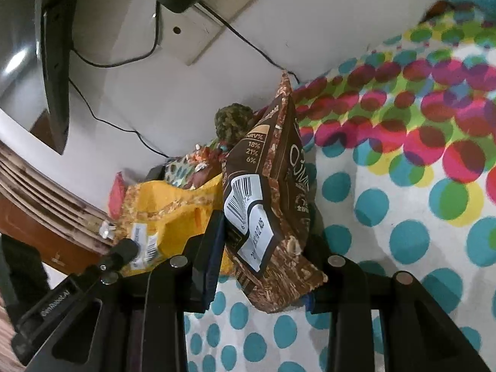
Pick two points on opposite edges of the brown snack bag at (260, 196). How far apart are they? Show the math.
Real size ≈ 4.1 cm
Opposite edges: (223, 203), (308, 188)
Size in pixels = √((308 - 223)² + (203 - 188)²) = 86 px
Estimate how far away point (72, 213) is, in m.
2.05
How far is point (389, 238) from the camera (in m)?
0.11
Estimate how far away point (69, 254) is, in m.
1.95
